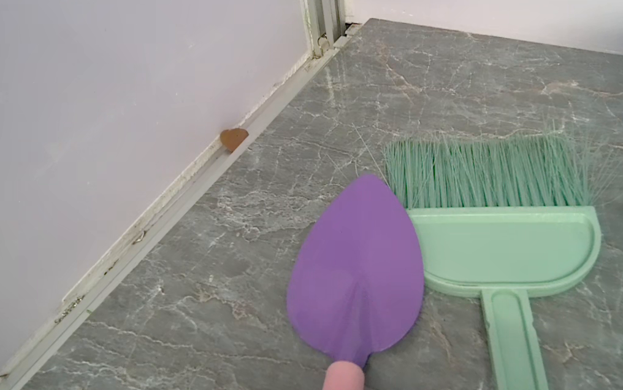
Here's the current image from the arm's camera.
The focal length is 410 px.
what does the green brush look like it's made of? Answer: plastic
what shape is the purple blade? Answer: like a teardrop, pointed at the top
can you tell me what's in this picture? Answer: a purple trowel with a pink handle and a light green brush lie on a grey marbled surface, with a small brown piece by the pale panel on the left.
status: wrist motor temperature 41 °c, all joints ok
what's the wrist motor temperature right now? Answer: the wrist motor is at 41 °c.
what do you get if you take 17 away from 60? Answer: 43
camera to the purple trowel @ (357, 267) longer than camera to the spot at (262, 141)? (yes/no) Answer: no
For the log: distance between the purple trowel @ (357, 267) and the spot at (43, 83) (centimetres)? Number only. Answer: 20.9
